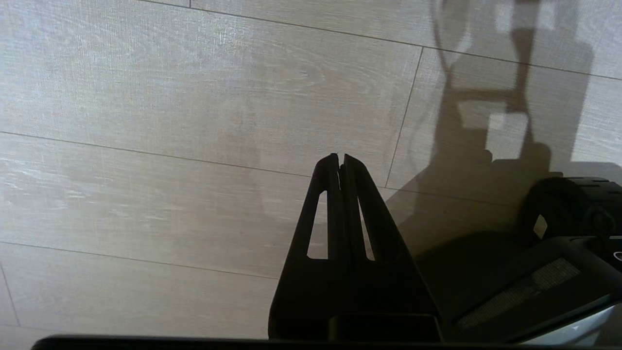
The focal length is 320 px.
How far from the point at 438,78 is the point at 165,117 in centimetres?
36.9

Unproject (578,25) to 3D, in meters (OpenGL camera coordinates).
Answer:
(0.318, 0.182, -0.376)

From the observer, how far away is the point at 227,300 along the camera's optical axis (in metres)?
0.568

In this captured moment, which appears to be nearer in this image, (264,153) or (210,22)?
(210,22)

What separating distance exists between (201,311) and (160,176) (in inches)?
10.76

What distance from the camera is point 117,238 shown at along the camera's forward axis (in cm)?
51.9

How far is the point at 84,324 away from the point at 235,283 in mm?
326

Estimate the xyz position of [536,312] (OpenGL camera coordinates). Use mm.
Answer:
(188, -114, -262)

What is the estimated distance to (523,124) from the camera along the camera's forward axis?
426 mm

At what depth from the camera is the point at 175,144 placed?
450 mm

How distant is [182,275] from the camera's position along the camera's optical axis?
0.546 m

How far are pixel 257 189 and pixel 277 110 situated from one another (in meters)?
0.124

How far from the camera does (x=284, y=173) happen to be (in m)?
0.464

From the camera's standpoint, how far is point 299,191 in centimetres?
47.5

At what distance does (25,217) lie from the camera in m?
0.509

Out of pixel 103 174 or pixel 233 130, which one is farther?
pixel 103 174

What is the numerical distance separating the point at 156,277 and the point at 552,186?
2.065ft

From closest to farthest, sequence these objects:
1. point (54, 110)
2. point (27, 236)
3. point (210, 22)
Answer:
point (210, 22), point (54, 110), point (27, 236)

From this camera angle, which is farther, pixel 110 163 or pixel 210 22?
pixel 110 163

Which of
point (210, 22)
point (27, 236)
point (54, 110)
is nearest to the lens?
point (210, 22)

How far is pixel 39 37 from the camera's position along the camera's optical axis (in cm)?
39.7

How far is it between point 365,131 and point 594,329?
30.3 centimetres

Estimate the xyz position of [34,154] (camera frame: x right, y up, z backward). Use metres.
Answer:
(-0.411, 0.033, -0.463)
